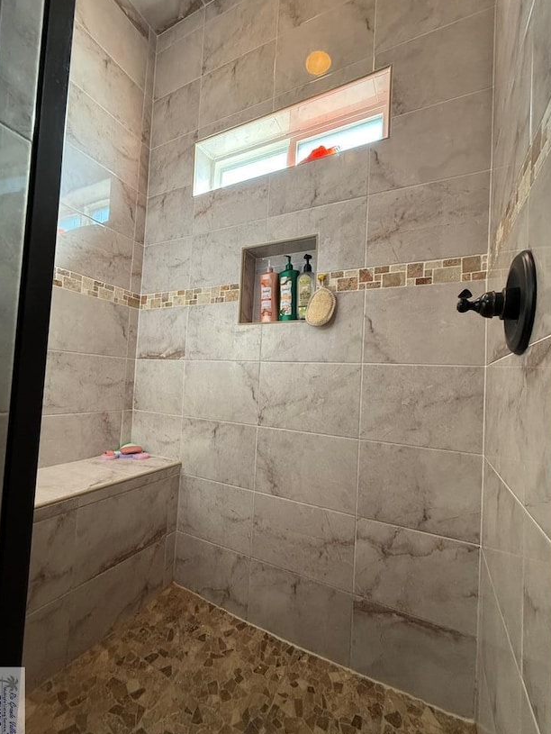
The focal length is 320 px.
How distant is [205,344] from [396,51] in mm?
1419

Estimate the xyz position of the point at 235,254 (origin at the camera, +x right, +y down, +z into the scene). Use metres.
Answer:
(-0.20, -0.55, 1.55)

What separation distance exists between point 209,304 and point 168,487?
93cm

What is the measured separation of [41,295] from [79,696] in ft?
4.44

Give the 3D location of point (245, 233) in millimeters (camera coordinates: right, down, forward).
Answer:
(-146, -637, 1525)

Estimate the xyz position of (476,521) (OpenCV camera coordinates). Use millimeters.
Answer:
(655, 503, 1030)

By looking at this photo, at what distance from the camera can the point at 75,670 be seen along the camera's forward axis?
1097 millimetres

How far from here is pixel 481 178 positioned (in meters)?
1.10

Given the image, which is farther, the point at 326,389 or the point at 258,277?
the point at 258,277

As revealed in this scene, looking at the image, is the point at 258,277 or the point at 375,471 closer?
the point at 375,471

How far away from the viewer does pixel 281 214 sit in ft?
4.72

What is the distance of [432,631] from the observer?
1.06m

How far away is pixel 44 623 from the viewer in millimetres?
1053

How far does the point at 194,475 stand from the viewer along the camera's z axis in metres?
1.57

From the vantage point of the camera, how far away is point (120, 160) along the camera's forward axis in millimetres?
1693

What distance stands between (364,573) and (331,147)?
1815mm

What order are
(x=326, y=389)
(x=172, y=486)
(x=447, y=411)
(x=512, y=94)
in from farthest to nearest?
(x=172, y=486), (x=326, y=389), (x=447, y=411), (x=512, y=94)

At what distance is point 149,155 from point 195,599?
2400mm

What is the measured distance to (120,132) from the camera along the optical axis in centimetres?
169

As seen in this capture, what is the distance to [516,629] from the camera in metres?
0.56

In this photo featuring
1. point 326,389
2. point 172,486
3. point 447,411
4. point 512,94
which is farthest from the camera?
point 172,486

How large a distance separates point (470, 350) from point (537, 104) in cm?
68
